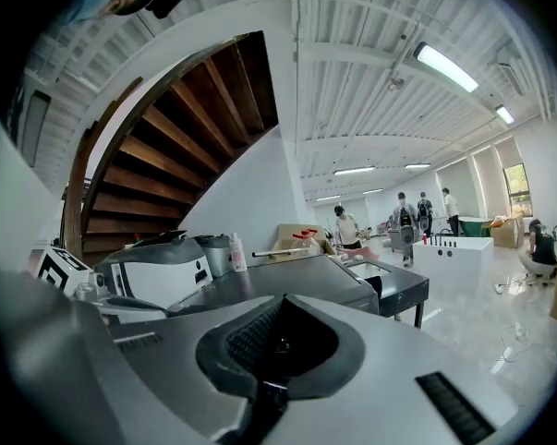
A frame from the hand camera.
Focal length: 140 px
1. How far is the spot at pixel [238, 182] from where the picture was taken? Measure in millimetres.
Its depth is about 1791 mm.
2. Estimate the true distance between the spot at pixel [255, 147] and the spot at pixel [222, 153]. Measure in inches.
Roughly 18.4 in.
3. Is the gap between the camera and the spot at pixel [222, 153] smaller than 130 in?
Yes
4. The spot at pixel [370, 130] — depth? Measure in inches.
Its depth is about 85.2 in.
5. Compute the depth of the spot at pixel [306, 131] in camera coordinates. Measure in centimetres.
217.4 cm from the camera.
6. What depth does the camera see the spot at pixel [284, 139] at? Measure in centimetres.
Somewhere near 189.2 cm.
